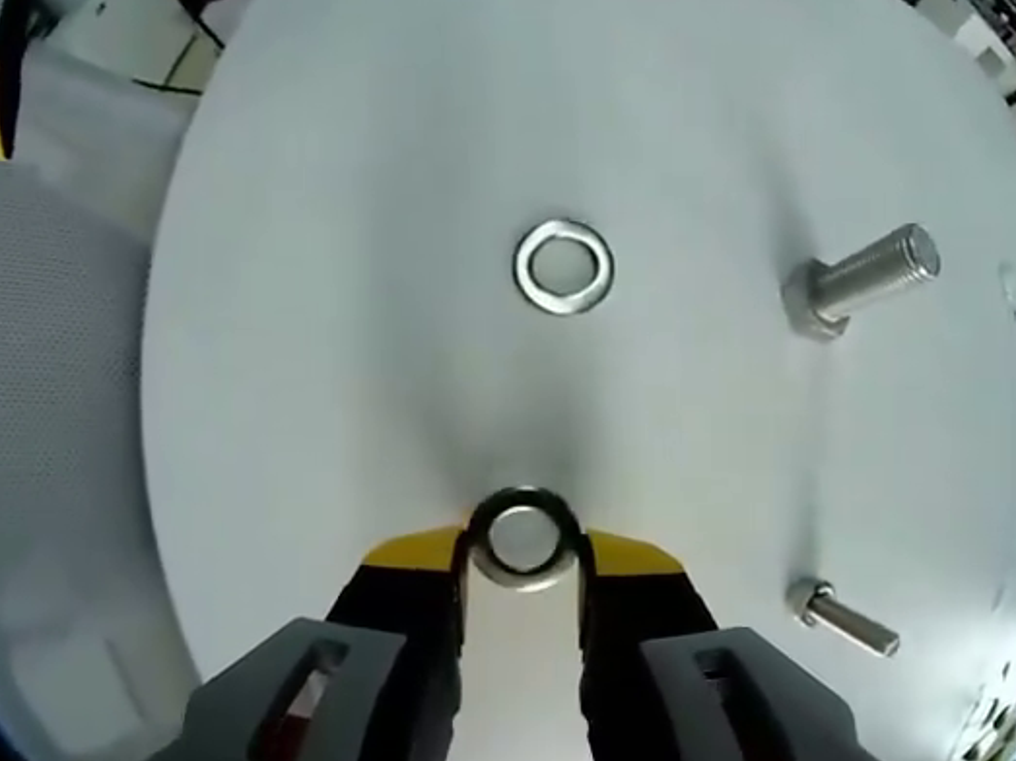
**Question:** Would turning the camera to the left make the small metal bolt seen at (824, 294) drift toward the edge of the frame?
**Answer:** Yes

**Question:** Which is horizontally closer to the image's right edge, the small washer seen at (556, 230) or the small metal bolt seen at (824, 294)?
**Answer:** The small metal bolt

